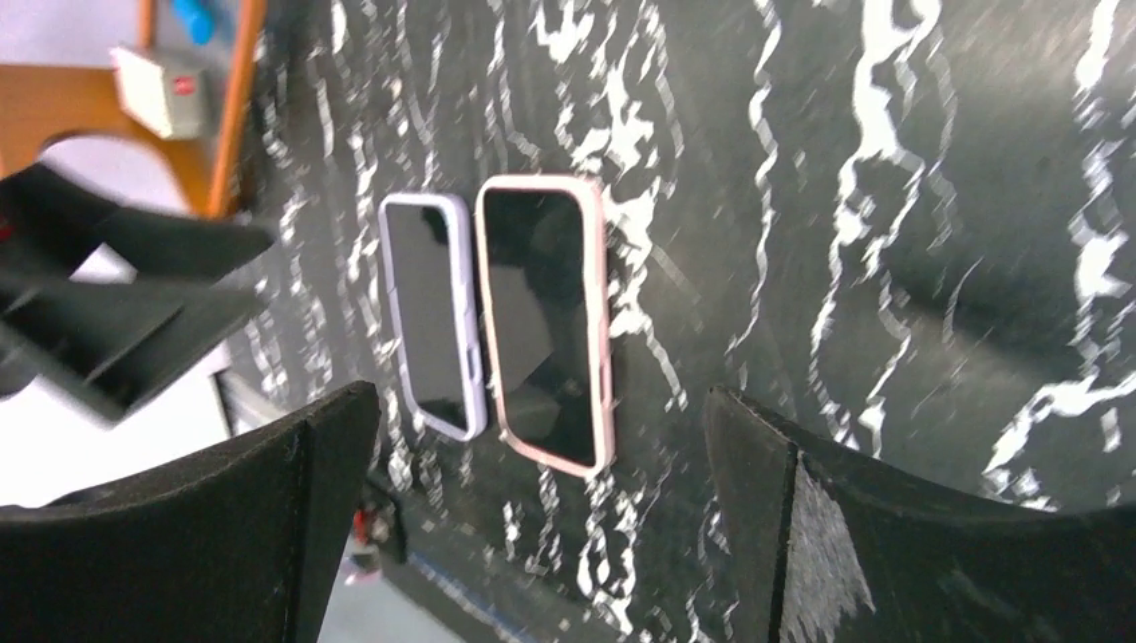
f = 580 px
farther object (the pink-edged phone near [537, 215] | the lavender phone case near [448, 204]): the lavender phone case
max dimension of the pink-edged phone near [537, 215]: 15.7 cm
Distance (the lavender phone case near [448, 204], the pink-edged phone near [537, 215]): 7.1 cm
